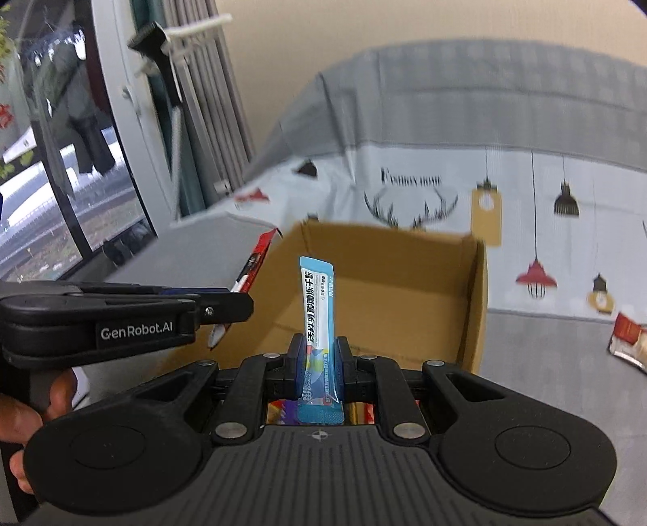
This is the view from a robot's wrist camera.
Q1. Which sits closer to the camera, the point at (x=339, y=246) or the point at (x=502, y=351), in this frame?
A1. the point at (x=502, y=351)

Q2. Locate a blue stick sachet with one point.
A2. (x=318, y=307)

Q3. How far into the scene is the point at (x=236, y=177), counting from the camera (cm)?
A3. about 90.9 cm

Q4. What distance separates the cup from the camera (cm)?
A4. I don't see the cup anywhere in the frame.

